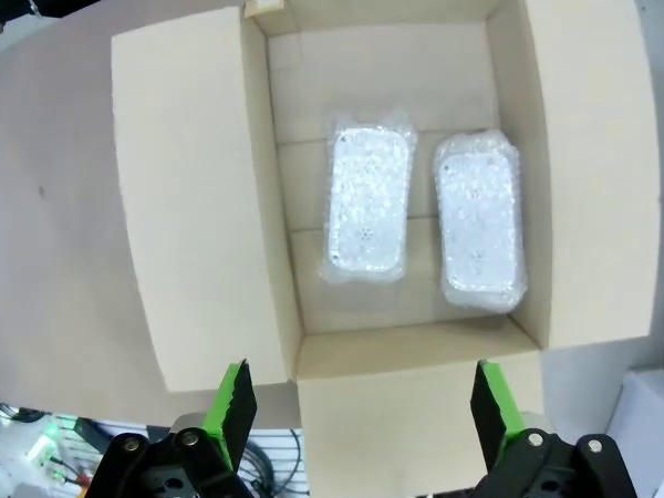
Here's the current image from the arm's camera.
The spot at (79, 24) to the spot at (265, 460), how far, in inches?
31 inches
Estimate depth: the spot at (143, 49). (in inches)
12 inches
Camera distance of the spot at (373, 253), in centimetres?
39 centimetres
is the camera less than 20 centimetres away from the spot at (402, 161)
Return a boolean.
False
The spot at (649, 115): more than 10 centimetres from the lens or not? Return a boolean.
True
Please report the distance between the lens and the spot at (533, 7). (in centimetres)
28 centimetres
